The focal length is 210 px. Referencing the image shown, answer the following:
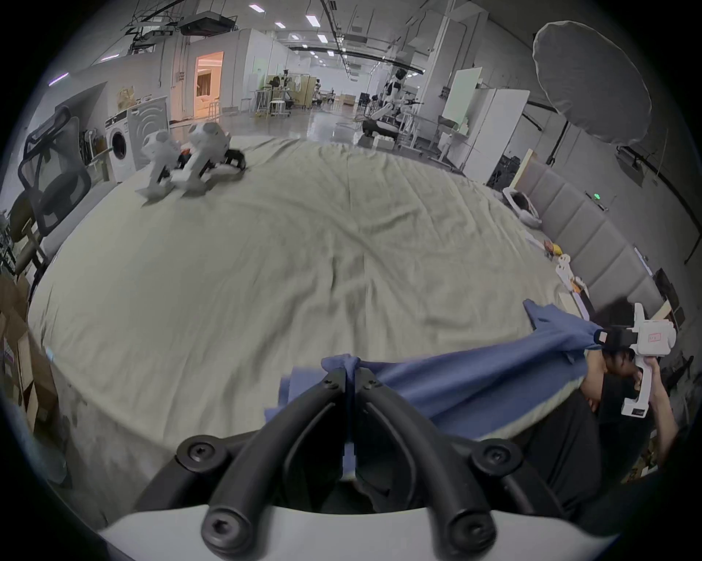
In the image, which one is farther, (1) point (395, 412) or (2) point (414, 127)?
(2) point (414, 127)

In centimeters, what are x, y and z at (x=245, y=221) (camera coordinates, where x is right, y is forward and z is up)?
(-19.8, 34.8, 11.3)

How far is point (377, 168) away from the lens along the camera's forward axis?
678mm

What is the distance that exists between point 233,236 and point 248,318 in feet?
0.56

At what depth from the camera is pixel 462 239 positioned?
47.6 centimetres

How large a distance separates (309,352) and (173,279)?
0.23 metres

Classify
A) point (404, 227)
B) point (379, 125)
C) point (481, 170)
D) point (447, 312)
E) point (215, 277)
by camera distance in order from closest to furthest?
1. point (215, 277)
2. point (447, 312)
3. point (404, 227)
4. point (481, 170)
5. point (379, 125)

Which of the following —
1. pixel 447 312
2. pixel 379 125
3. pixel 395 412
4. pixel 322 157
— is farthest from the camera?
pixel 379 125

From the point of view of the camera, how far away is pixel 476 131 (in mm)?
2475

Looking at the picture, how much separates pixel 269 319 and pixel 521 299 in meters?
0.53

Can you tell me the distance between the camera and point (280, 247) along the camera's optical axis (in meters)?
0.32

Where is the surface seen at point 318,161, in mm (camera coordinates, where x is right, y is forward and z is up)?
(-108, 615, 402)

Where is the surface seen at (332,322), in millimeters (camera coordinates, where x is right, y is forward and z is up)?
(-23, 253, -50)

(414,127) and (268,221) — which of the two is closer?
(268,221)

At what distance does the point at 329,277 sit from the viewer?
0.985 ft

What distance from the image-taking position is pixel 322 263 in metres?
0.31

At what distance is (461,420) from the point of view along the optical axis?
0.603 feet

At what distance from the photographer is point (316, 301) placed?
0.880ft

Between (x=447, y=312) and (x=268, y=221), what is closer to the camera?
(x=447, y=312)

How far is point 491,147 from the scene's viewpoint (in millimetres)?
2120

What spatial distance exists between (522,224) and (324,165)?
0.93 metres

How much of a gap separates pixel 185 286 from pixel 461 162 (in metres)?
4.18

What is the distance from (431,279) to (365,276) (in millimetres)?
124
